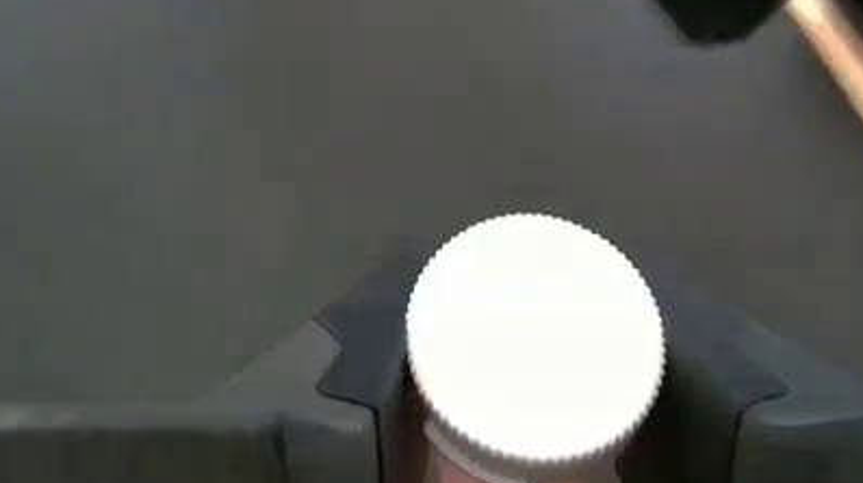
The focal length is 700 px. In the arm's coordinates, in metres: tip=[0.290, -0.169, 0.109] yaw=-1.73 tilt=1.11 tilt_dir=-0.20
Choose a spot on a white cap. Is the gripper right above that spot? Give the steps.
White cap: pixel (532, 334)
Where the gripper would land: (504, 267)
Error right in the image ≈ -0.001 m
Error up in the image ≈ -0.024 m
Image right, in the arm's axes = (cos(yaw), sin(yaw)) = (cos(-1.73), sin(-1.73)) = (-0.159, -0.987)
Image up, in the arm's axes = (-sin(yaw), cos(yaw)) = (0.987, -0.159)
Move = error right × image right + error up × image up = -0.001 × (-0.159, -0.987) + (-0.024) × (0.987, -0.159) = (-0.024, 0.005) m
Target = tip + move = (0.290, -0.169) + (-0.024, 0.005) = (0.266, -0.164) m
Length of the move = √((-0.024)² + 0.005²) = 0.025 m
Lined up (within 0.02 m)? 0.025 ≥ 0.02, so no
